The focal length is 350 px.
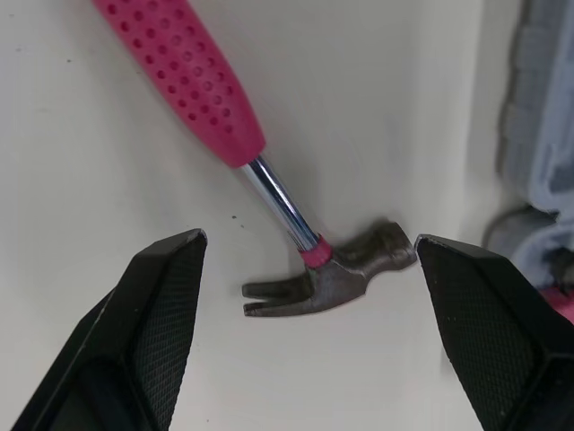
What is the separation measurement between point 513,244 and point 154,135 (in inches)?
5.76

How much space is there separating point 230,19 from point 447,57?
73 millimetres

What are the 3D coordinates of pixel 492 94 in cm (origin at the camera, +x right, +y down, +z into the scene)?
(7.4, -4.5, 12.5)

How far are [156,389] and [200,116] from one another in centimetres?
7.5

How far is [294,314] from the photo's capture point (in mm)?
149

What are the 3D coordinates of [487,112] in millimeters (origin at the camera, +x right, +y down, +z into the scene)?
(74, -39, 128)

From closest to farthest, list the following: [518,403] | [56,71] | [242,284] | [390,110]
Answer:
[518,403]
[56,71]
[390,110]
[242,284]

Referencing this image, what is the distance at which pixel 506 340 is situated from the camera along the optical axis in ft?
0.207

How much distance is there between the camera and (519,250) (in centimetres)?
14.3

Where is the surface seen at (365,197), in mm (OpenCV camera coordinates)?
(31, -8, 140)

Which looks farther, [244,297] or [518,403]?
[244,297]

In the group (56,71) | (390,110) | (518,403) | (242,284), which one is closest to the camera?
(518,403)

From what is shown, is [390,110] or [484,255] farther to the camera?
[390,110]

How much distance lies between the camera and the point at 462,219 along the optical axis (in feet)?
0.506

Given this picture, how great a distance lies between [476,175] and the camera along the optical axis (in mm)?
142

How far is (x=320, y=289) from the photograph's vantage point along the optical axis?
0.143 m

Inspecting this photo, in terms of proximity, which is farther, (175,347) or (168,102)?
(168,102)

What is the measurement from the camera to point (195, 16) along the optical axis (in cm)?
9.7

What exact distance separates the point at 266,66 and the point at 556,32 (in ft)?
0.289

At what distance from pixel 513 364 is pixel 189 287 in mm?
70

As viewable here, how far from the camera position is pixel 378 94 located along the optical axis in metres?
0.121

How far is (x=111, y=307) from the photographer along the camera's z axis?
0.063 m

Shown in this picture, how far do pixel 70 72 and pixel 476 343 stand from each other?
0.416 ft
